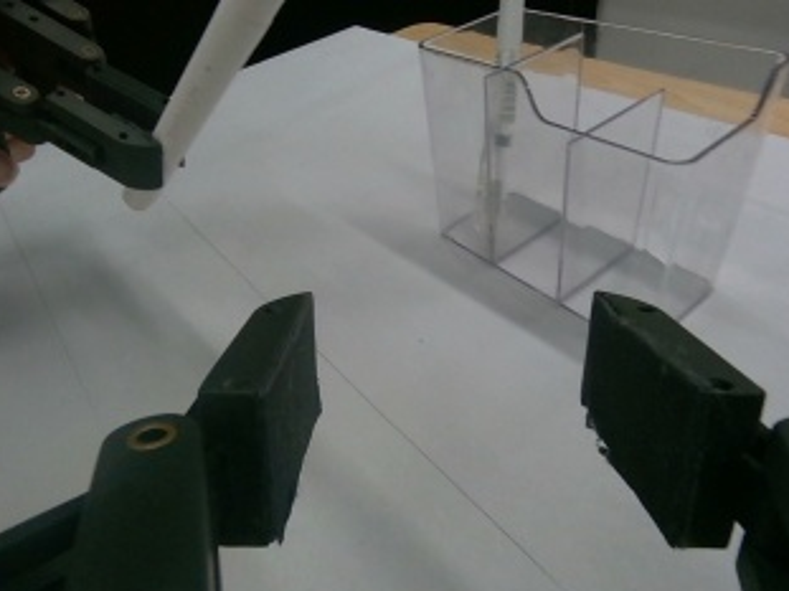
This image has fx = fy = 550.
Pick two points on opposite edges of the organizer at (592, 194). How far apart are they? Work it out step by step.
Real size ≈ 13.1 cm
Opposite edges: (431, 142), (744, 194)
Size in the image = √((744 - 431)² + (194 - 142)²) = 317 px
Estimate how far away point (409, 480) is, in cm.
19.7
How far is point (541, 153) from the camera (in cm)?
20.8
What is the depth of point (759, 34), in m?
1.45
